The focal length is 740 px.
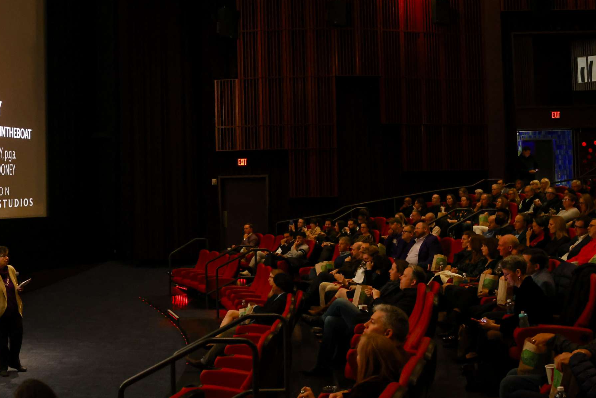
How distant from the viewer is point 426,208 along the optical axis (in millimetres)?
14052

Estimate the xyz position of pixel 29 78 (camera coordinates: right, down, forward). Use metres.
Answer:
(-4.08, -1.83, 10.83)

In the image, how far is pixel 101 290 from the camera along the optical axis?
11.7m

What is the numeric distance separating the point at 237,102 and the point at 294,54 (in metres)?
1.54

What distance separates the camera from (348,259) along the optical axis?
8579 millimetres

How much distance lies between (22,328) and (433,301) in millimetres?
4382

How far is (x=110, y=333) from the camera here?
27.7 feet

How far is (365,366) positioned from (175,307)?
7146mm

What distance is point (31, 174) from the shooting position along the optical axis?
10.9 meters

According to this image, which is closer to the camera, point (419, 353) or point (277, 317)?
point (419, 353)

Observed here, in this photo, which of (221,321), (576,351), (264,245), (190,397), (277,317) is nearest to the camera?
(190,397)

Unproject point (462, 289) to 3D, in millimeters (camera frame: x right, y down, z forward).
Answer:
(1303, 720, 6190)

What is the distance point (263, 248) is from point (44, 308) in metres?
3.93

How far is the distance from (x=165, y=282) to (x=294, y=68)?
530 centimetres

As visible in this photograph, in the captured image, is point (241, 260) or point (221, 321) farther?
point (241, 260)

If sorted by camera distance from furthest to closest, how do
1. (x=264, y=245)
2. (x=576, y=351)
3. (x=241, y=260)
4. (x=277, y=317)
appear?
(x=264, y=245) → (x=241, y=260) → (x=277, y=317) → (x=576, y=351)

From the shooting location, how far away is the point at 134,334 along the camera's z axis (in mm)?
8349

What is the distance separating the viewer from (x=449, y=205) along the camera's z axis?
13181mm

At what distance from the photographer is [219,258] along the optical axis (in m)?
11.0

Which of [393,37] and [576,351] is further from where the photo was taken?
[393,37]

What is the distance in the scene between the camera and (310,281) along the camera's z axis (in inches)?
351

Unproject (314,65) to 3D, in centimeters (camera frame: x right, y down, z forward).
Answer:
(31, -273, 1519)

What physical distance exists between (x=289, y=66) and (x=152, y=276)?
16.9 ft
